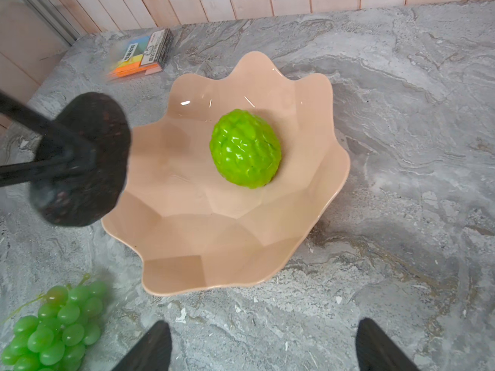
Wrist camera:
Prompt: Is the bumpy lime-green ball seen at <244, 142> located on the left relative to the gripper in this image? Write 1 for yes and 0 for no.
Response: 1

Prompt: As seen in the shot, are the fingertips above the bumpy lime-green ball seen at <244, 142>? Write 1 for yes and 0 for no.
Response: 0

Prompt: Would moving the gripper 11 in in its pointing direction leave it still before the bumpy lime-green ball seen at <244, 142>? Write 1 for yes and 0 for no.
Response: 0

